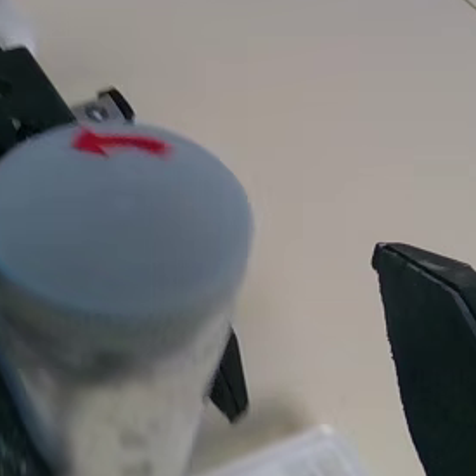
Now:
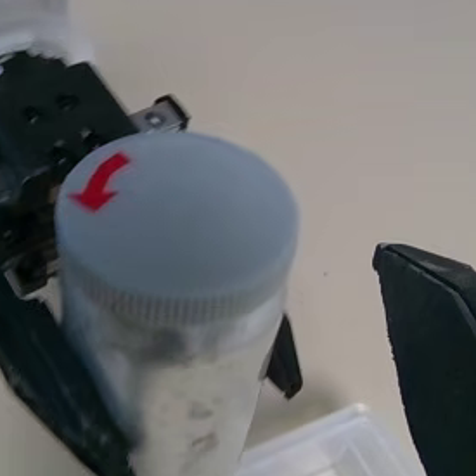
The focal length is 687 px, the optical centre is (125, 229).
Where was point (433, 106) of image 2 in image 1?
[407, 114]
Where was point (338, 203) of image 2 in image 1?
[306, 211]
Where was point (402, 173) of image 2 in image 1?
[373, 182]
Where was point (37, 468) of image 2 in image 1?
out of view
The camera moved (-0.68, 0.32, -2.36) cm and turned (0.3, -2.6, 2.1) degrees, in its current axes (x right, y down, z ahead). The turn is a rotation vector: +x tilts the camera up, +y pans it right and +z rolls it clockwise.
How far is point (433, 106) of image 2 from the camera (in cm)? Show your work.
In image 1: (407, 114)
Lens distortion: small
Without the rotation = (407, 114) rotated by (-0.3, 2.6, -2.1) degrees = (439, 104)
Disparity in x = 439 − 433 = 6 px, too small to triangulate
Depth by eye ≈ 49.3 cm
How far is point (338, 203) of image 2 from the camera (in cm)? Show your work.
In image 1: (306, 211)
Lens distortion: small
Without the rotation = (306, 211) rotated by (-0.3, 2.6, -2.1) degrees = (339, 207)
Disparity in y = 207 − 203 = 4 px, too small to triangulate
Depth by eye ≈ 42.6 cm
